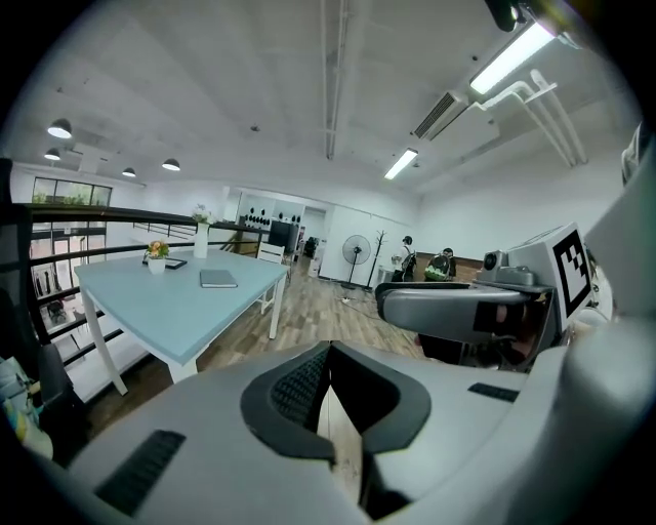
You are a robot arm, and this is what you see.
<question>Estimate how far from the lens the notebook at <217, 278> is. Spell it out.</question>
<answer>Sixty-four centimetres.</answer>
<question>How far from point <316, 335> is the notebook at <217, 278>? Spell it out.</question>
<answer>One hundred thirty-five centimetres.</answer>
<question>Camera distance of point <316, 335>? Spell it out.</question>
<answer>One hundred sixty-eight centimetres.</answer>
<question>Distance, point <405, 232> to point <354, 263>? Spell it out.</question>
<answer>One hundred seventy-seven centimetres.</answer>
<question>please estimate depth for point <405, 232>
Spell it out.</question>
<answer>Four hundred eleven centimetres.</answer>
